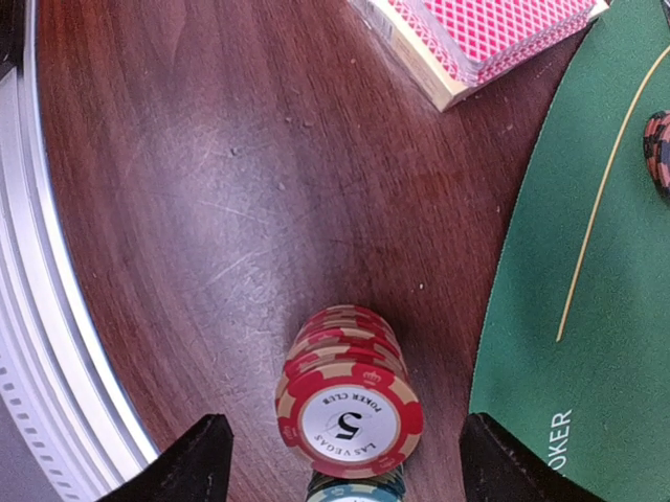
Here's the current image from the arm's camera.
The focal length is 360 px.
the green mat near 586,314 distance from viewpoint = 12.4 centimetres
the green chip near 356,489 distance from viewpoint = 10.7 centimetres
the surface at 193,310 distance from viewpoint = 13.6 centimetres
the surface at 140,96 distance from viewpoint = 12.8 centimetres
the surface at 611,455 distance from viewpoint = 13.0 centimetres
